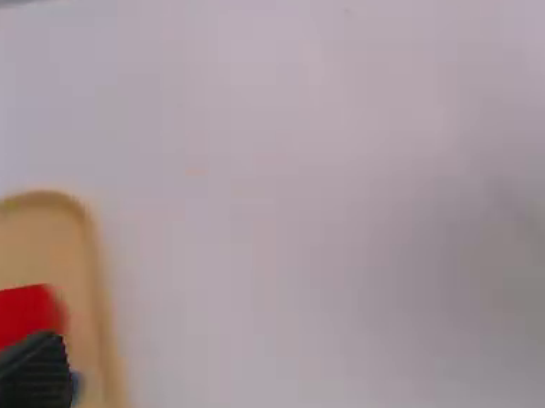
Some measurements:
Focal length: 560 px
right of the claw: the tan tray at column 102, row 309? Write 1 for yes and 0 for no.
0
right of the claw: the red block at column 14, row 315? Write 1 for yes and 0 for no.
0
What's the camera depth reading for the tan tray at column 102, row 309? Tell me briefly.
Around 0.275 meters.
Camera distance of the red block at column 14, row 315? Use a full sentence.
The red block at column 14, row 315 sits about 0.242 meters away.
